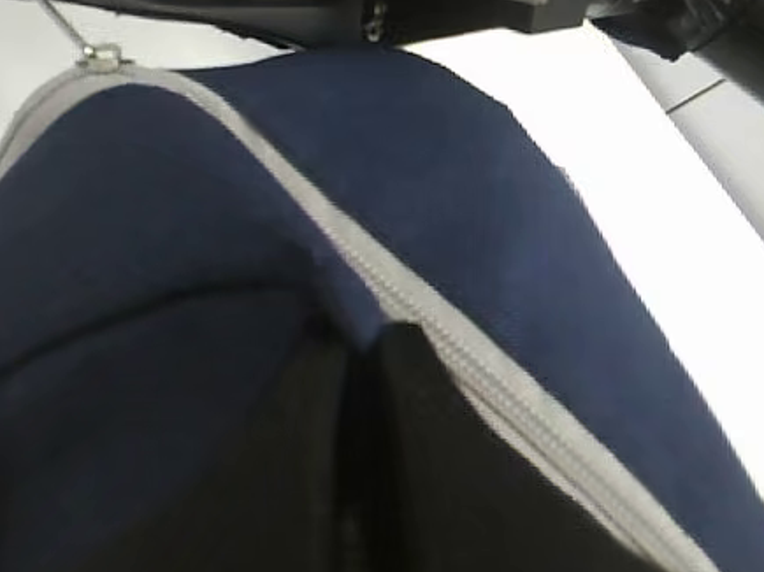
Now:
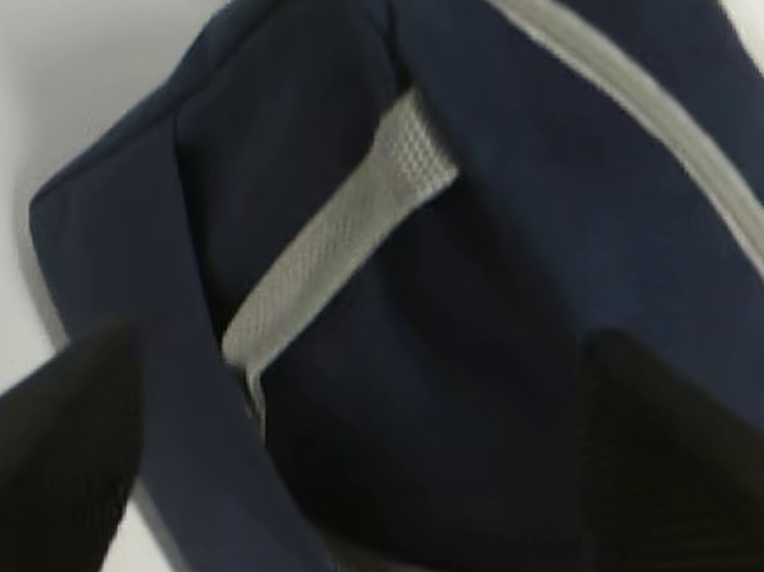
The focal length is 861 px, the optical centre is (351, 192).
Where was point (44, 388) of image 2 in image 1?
on the gripper
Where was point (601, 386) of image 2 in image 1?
on the gripper
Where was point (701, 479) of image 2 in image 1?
on the gripper
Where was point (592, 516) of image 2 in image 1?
on the gripper
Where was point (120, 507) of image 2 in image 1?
on the gripper
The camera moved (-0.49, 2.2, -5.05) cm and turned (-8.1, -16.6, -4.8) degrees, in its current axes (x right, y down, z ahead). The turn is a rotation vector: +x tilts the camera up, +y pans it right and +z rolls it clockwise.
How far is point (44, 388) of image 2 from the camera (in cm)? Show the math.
Same point in image 1: it moves with the camera, so can't triangulate
Depth by eye ≈ 9.4 cm
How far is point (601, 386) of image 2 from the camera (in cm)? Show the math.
Same point in image 1: it moves with the camera, so can't triangulate
Depth by eye ≈ 11.2 cm
